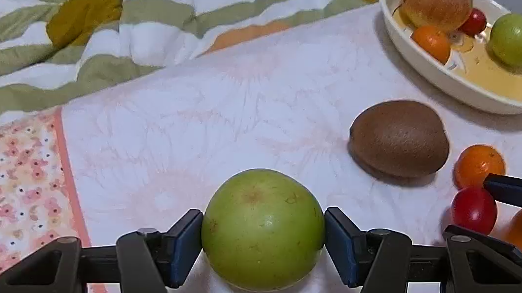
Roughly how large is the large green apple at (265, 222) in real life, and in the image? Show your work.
Real size ~ 4.9 cm
Edges: (238, 286), (286, 176)
Size in the image = sqrt((286 - 238)**2 + (286 - 176)**2) = 120 px
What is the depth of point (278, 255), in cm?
13.1
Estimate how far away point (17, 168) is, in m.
0.198
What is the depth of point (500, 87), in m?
0.292
